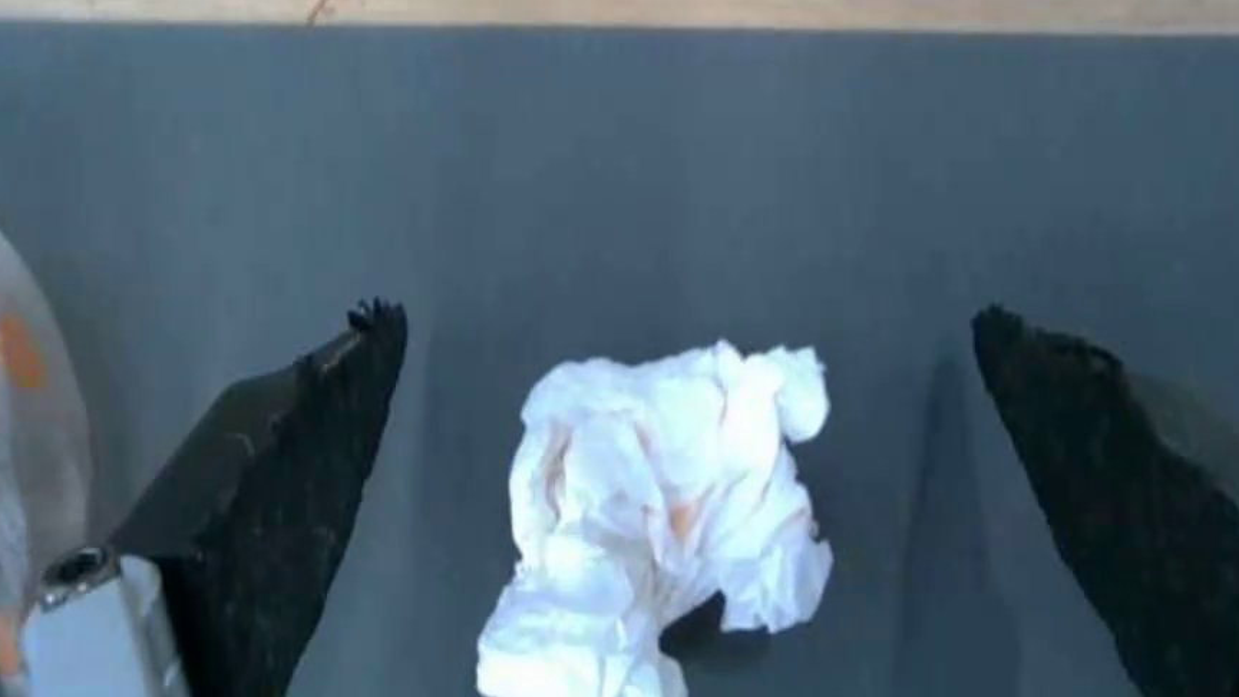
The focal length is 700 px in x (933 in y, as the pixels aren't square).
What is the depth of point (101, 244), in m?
0.135
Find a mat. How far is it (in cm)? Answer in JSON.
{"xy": [664, 171], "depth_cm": 13.8}
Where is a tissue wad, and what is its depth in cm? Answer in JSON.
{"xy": [663, 531], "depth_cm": 9.5}
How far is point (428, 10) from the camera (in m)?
0.153
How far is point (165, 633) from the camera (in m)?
0.067
